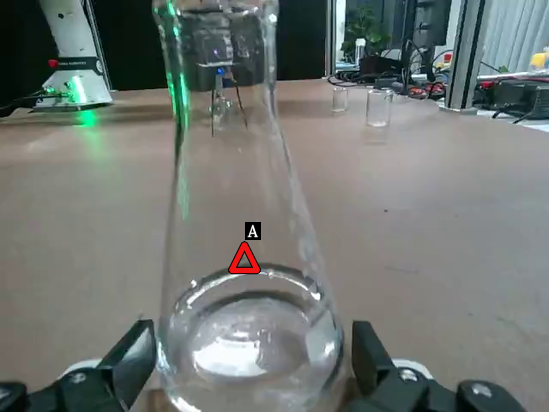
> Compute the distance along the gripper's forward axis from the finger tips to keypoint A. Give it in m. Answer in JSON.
{"result_m": 0.05}
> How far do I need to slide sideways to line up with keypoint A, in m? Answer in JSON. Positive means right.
{"right_m": -0.01}
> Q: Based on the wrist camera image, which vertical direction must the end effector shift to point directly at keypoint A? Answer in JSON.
{"result": "up"}
